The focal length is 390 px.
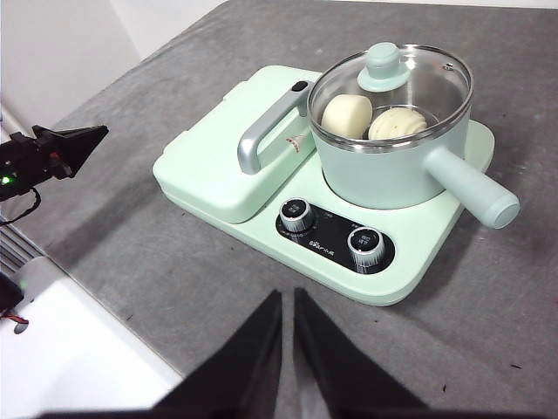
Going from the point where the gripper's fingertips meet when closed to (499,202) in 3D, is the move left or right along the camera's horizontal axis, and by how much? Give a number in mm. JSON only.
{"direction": "right", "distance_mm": 159}

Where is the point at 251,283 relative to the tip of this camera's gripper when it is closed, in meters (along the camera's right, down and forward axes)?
(-0.040, 0.056, 0.327)

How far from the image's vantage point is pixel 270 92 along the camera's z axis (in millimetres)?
535

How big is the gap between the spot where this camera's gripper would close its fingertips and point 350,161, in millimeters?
261

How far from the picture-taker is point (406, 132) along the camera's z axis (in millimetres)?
378

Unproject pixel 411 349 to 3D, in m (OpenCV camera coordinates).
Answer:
(0.114, 0.128, 0.359)

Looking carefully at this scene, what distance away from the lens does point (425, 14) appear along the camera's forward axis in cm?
74.4

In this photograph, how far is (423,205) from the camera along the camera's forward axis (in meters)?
0.393

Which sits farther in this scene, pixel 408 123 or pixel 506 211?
pixel 408 123

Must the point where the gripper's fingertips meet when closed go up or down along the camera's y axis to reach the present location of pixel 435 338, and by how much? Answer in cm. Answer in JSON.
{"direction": "down", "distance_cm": 8.9}

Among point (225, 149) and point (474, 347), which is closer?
point (474, 347)

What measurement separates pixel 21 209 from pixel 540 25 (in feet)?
2.958

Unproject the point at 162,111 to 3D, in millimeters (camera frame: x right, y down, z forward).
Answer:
(-237, -187, 760)

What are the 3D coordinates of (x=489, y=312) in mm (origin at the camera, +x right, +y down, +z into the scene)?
(187, 96, 363)

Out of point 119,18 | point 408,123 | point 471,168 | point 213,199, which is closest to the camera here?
point 471,168

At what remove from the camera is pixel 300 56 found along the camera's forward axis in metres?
0.764

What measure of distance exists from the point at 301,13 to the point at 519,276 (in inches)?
29.09

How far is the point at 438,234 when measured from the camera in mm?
369

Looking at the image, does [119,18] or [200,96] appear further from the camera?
[119,18]

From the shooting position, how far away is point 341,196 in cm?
42.7

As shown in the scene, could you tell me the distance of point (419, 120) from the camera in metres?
0.385

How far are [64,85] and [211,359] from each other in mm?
1574

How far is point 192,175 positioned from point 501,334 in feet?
1.168

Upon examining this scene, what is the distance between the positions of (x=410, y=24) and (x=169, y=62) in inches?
20.42

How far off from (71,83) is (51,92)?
0.251 ft

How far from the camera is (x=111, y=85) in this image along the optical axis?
0.894m

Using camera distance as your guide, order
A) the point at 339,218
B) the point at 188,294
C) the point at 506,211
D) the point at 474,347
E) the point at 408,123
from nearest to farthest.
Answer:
the point at 506,211 < the point at 474,347 < the point at 408,123 < the point at 339,218 < the point at 188,294
